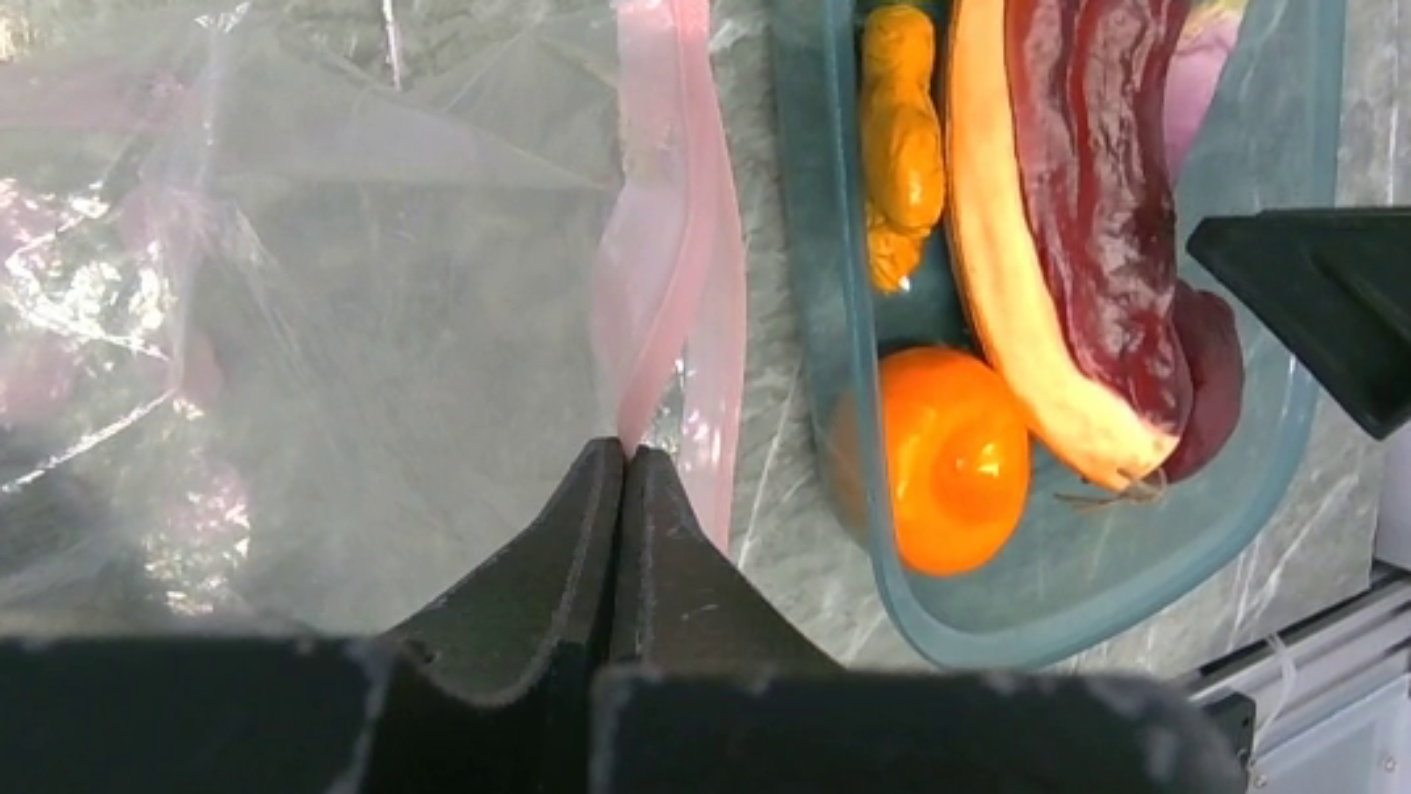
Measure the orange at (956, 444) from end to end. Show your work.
Actual size ~ 8.1 cm
Edges: (950, 351), (964, 569)
Size in pixels = sqrt((964 - 950)**2 + (569 - 351)**2) = 218 px
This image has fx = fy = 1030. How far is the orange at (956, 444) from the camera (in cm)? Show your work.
Depth = focal length * actual size / size in pixels = 1030 * 8.1 / 218 = 38.3 cm
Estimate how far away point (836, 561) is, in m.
0.433
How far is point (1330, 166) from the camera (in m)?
0.550
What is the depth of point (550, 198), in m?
0.339
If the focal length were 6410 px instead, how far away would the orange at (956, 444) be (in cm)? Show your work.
Depth = focal length * actual size / size in pixels = 6410 * 8.1 / 218 = 238.2 cm
